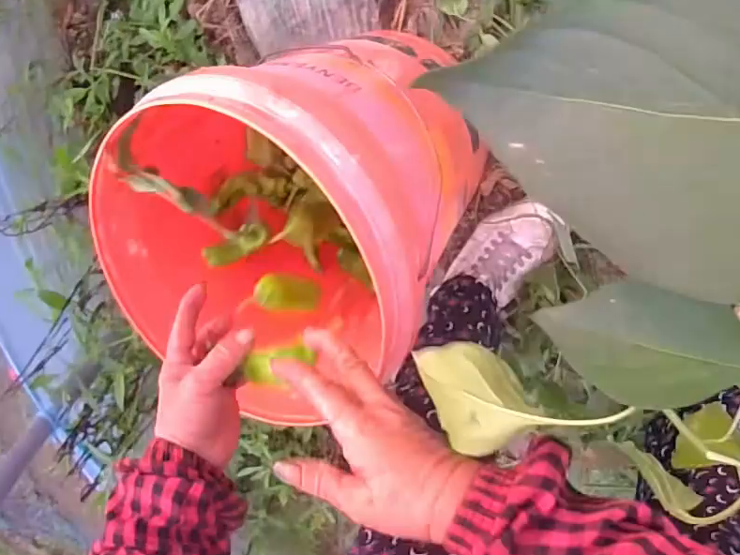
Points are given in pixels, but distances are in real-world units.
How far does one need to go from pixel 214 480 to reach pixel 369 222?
20.0 centimetres

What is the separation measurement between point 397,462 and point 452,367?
0.061 metres

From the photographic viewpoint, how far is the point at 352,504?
0.303 meters

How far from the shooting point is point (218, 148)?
2.081 feet

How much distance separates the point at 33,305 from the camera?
69.8cm

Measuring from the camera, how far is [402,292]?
1.335 feet

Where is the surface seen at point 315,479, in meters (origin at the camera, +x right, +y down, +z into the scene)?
(-0.034, 0.115, 0.319)

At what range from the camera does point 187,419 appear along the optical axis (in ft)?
1.211

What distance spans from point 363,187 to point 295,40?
1.285ft

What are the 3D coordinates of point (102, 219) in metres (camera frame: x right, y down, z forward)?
(-0.250, -0.049, 0.495)

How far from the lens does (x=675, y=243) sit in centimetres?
10.5

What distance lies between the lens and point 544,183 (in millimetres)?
131

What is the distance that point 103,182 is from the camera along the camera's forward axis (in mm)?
468

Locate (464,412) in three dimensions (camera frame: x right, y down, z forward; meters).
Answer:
(0.044, 0.065, 0.271)

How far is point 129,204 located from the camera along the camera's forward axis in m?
0.513

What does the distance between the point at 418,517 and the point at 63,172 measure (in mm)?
692
